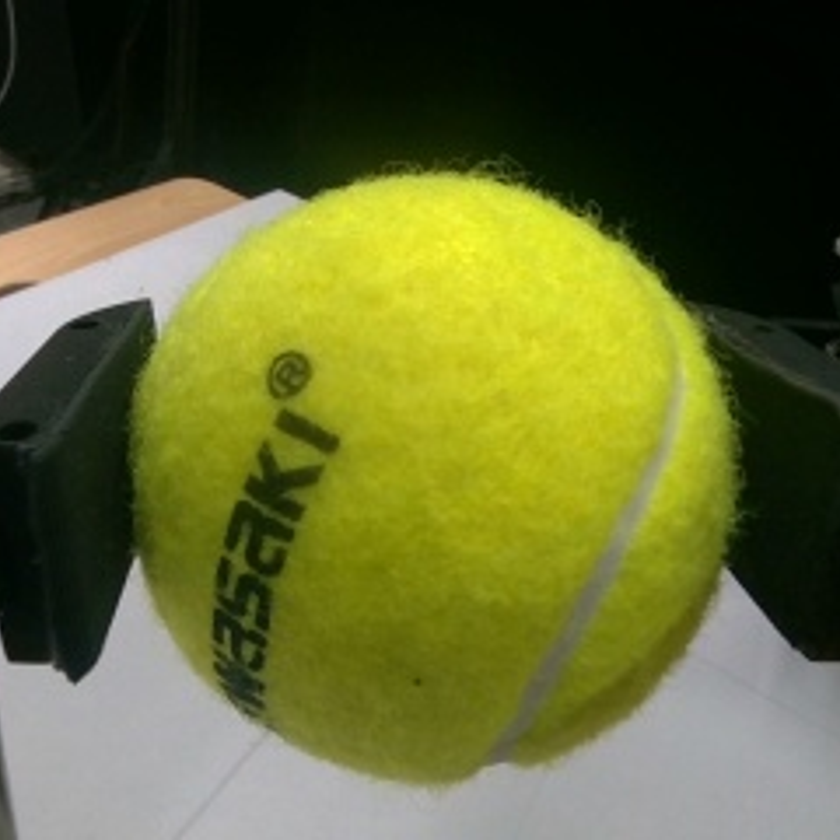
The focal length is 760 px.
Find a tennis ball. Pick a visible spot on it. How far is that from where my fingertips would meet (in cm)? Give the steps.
Where the fingertips would meet: at (396, 387), depth: about 10.8 cm
Tennis ball: at (432, 432), depth: about 6.9 cm
Ahead = object depth - fingertip depth = 6.9 - 10.8 = -3.9 cm
Right of the fingertips: about 0.2 cm
Down from the fingertips: about 0.6 cm
Total distance = sqrt(ahead^2 + right^2 + down^2) = sqrt((-3.9)^2 + 0.2^2 + 0.6^2) = 4.0 cm
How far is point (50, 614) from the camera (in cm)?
8.1
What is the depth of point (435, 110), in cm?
128.2
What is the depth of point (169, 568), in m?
0.084
